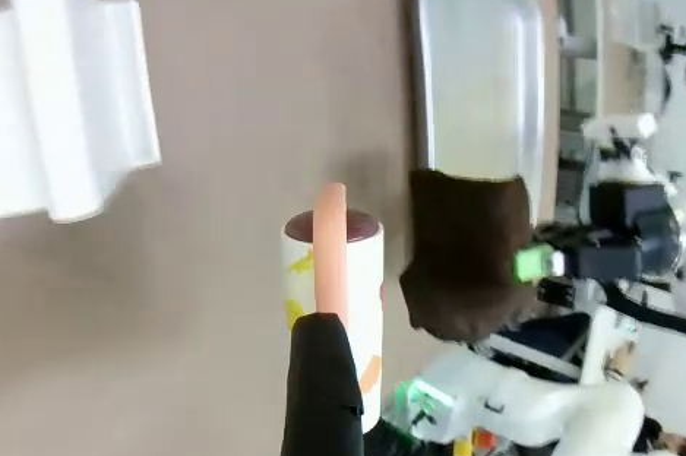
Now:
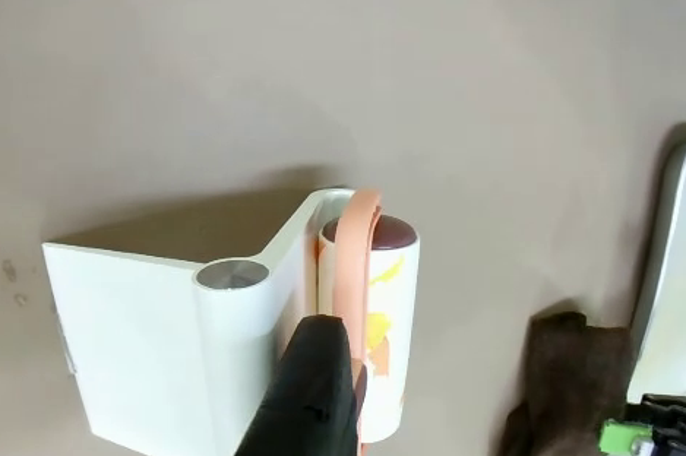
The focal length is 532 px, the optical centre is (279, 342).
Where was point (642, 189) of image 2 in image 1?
[391, 19]
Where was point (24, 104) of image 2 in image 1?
out of view
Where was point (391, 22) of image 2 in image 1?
out of view
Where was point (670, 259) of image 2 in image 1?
[439, 85]
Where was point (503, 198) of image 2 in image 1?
[258, 16]
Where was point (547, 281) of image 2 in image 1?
[318, 90]
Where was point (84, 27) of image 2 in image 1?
out of view
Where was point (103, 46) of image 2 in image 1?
out of view
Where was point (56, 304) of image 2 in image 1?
out of view
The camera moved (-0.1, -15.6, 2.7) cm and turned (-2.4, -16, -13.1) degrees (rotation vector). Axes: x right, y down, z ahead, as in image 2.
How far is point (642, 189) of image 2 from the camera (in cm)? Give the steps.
Match in image 1: (391, 19)
Lens distortion: too large to triangulate
Depth ≈ 33.6 cm
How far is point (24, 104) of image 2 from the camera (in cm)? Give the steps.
Match in image 1: out of view, so can't triangulate
Depth ≈ 17.9 cm
